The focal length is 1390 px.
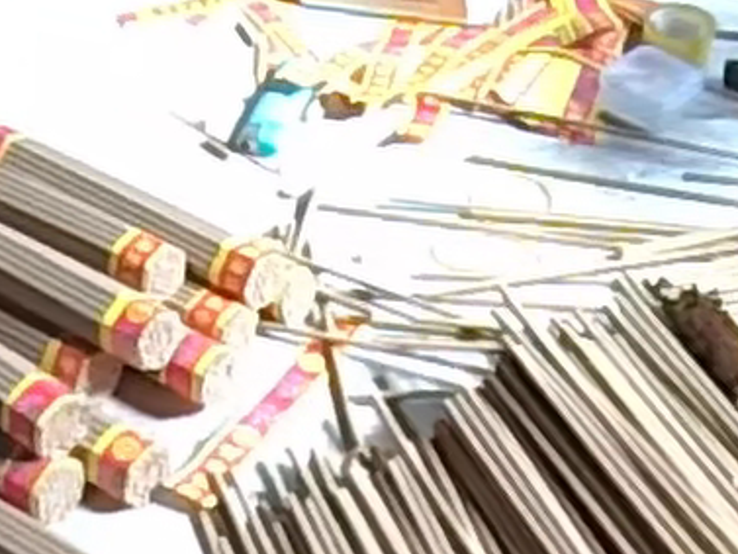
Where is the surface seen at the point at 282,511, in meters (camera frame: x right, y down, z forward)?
(-0.032, 0.089, 0.531)

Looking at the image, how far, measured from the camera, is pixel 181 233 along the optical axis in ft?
1.963

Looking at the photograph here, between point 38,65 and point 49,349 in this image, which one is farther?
point 38,65

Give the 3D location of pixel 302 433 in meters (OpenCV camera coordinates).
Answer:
(-0.027, 0.063, 0.565)

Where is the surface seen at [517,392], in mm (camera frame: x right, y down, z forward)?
(57, 44, 530)

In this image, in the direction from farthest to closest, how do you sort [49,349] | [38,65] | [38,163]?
[38,65]
[38,163]
[49,349]

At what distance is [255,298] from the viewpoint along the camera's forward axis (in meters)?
0.589

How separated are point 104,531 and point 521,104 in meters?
0.331

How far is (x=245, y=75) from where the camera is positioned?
76.5 centimetres

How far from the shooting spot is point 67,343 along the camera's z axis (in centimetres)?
56.4

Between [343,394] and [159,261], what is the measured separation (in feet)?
0.309

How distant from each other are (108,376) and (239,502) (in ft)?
0.273

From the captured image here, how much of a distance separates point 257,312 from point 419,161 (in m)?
0.146

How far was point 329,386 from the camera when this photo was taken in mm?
587

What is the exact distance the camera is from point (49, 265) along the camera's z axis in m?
0.586

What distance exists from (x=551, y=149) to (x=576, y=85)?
0.177 feet

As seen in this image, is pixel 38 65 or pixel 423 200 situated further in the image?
pixel 38 65

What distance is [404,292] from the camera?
0.631 metres

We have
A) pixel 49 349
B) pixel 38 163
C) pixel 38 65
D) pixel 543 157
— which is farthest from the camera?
pixel 38 65

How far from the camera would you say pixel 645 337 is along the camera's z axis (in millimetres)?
572

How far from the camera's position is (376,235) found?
659 millimetres

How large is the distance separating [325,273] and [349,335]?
0.124 ft

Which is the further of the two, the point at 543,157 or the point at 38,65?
the point at 38,65
